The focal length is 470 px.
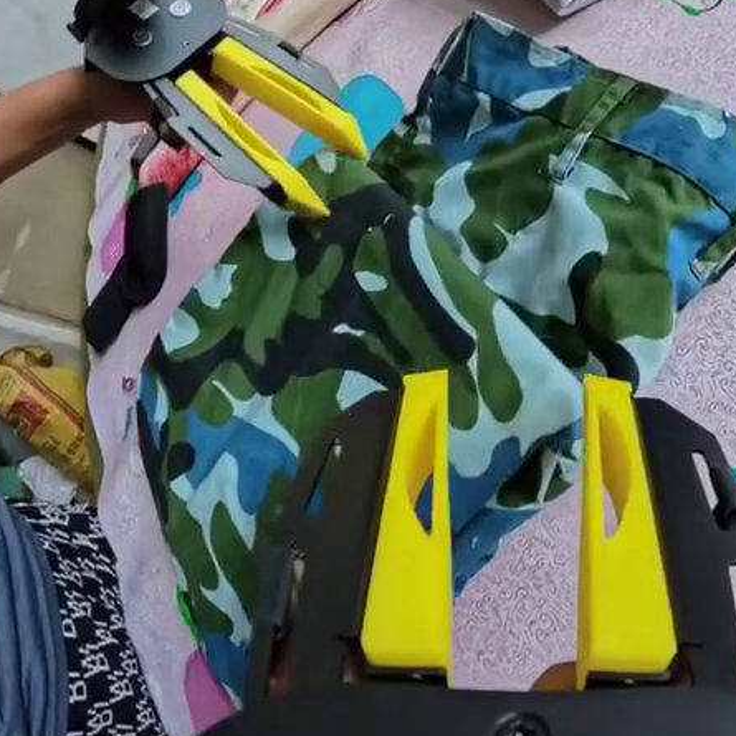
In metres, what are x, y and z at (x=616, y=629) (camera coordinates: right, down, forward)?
(0.034, 0.039, 0.055)

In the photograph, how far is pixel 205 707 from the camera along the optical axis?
454mm

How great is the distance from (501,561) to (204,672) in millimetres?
397

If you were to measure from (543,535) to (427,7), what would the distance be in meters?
0.599

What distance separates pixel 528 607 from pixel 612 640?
24.9cm

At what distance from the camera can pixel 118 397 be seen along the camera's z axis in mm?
700

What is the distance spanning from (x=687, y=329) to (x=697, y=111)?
139 mm

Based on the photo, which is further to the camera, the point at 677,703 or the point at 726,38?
the point at 726,38

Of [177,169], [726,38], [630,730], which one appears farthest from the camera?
[177,169]

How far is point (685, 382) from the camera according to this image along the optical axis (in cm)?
23.2

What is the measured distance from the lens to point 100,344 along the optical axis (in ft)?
2.465

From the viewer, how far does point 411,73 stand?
459 mm

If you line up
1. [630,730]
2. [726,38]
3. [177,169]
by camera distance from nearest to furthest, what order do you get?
[630,730], [726,38], [177,169]

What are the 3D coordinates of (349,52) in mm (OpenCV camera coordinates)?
(-49, -412, 548)

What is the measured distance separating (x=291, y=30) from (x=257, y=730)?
0.794 meters

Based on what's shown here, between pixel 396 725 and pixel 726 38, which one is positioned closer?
pixel 396 725

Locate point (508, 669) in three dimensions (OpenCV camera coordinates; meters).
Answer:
(0.082, 0.203, 0.264)

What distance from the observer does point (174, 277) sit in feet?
2.181

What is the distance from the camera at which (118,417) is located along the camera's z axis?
690mm

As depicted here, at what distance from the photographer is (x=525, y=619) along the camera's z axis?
10.40 inches

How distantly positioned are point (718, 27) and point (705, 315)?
278mm

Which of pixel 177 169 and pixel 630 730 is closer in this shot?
pixel 630 730

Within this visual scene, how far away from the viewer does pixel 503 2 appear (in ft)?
1.344
